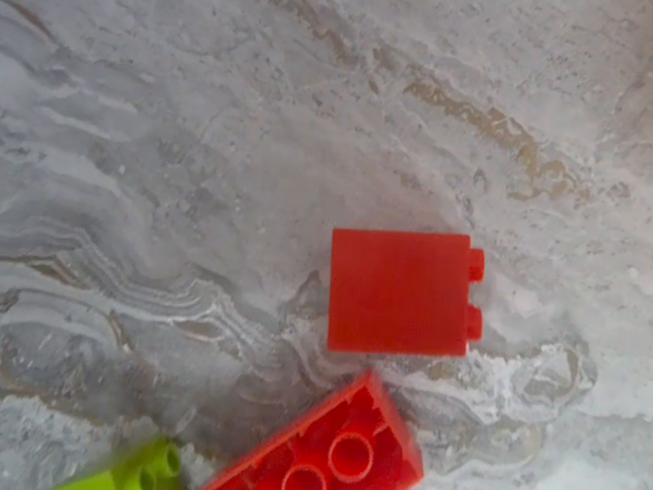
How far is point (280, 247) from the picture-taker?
0.566 ft

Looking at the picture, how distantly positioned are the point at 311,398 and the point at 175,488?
0.157ft

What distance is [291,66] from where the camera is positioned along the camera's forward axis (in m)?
0.17

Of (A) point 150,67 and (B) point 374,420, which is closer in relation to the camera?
(B) point 374,420

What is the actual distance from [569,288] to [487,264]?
0.094 ft

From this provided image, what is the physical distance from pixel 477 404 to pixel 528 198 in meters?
0.07

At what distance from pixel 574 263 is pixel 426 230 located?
2.02 inches

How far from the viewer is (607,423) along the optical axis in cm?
15.2

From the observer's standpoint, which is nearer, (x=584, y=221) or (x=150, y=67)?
(x=584, y=221)

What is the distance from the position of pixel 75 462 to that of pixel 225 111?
11.9 centimetres

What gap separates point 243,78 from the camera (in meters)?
0.18

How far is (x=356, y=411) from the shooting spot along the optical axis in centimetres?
14.9

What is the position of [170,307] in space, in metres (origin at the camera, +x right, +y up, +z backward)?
(-0.050, -0.019, -0.178)

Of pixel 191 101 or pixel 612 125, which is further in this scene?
pixel 191 101

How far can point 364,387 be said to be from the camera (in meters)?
0.15

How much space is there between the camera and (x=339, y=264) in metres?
0.14

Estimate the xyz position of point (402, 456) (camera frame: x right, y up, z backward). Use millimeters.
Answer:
(23, -58, -144)

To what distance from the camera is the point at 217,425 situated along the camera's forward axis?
174 millimetres

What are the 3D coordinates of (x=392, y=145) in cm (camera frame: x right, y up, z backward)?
(2.3, 3.2, -16.7)

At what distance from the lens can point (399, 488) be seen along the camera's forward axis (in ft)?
0.46

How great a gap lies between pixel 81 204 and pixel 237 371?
0.243 ft
